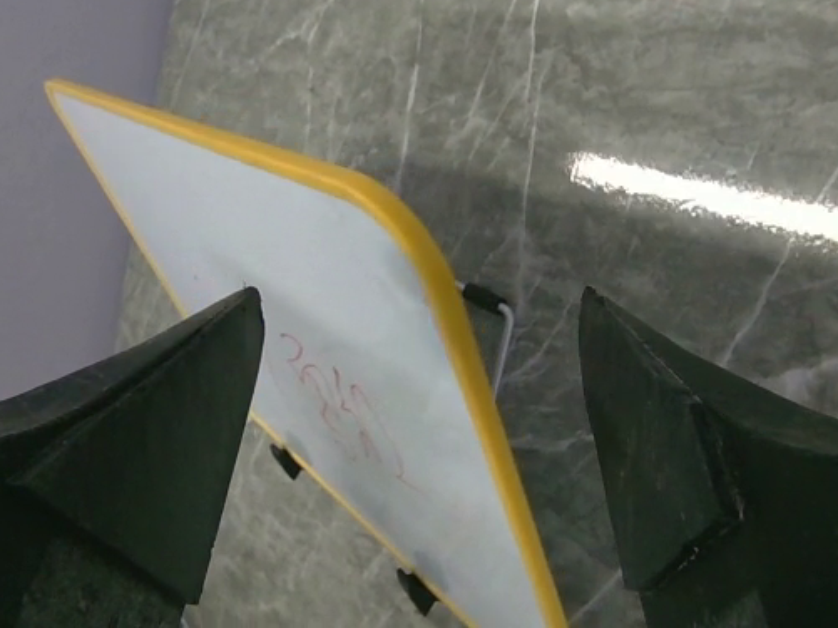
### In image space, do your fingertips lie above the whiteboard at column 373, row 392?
yep

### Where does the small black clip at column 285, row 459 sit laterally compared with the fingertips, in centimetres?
left 10.6 cm

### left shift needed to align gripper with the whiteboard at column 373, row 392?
yep

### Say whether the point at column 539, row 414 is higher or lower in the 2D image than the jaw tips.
lower

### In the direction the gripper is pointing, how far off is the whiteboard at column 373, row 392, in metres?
0.020 m

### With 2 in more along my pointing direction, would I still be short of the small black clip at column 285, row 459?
yep

